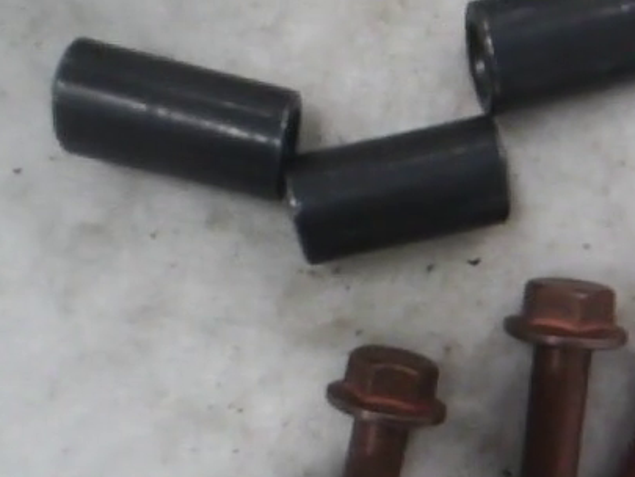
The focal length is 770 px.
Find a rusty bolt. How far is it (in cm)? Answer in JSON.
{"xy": [568, 314], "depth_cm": 12.2}
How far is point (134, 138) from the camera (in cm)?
11.5
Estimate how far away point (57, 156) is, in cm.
12.7
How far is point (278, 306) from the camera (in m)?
0.133
